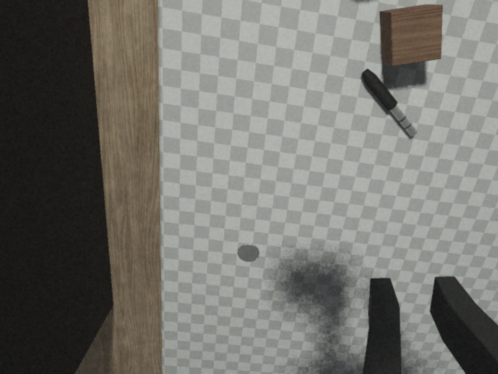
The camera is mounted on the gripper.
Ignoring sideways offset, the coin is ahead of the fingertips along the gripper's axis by 16.6 cm.
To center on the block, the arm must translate right.
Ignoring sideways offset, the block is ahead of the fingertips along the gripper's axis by 13.4 cm.
